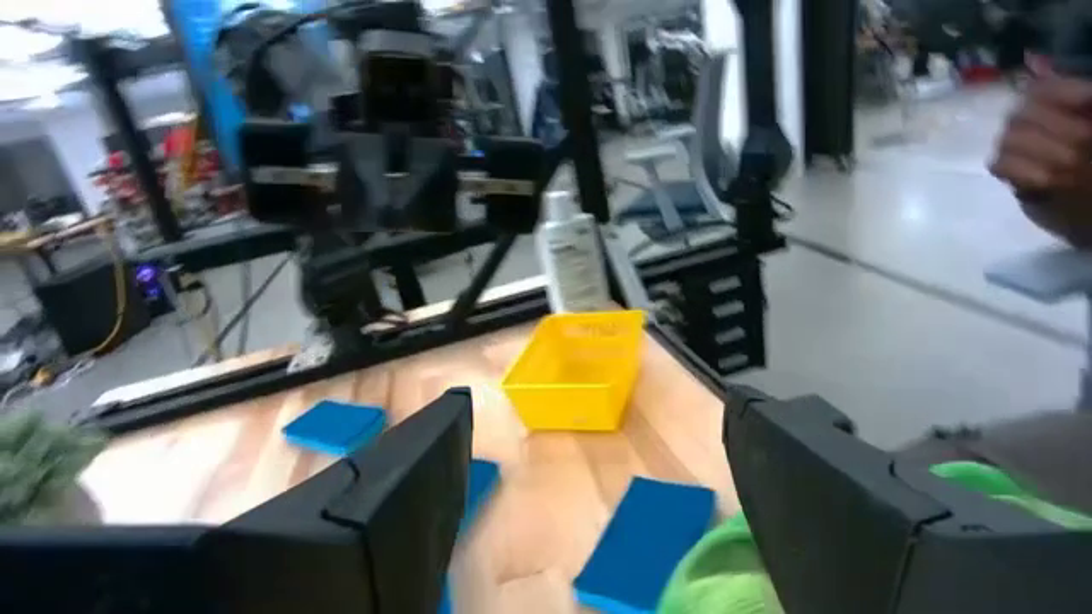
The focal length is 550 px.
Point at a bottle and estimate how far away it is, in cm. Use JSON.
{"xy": [567, 236], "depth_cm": 63.6}
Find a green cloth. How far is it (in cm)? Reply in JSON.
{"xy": [722, 585], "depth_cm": 16.6}
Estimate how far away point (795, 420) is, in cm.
8.9
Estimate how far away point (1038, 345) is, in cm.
211.4
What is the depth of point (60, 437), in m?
0.467
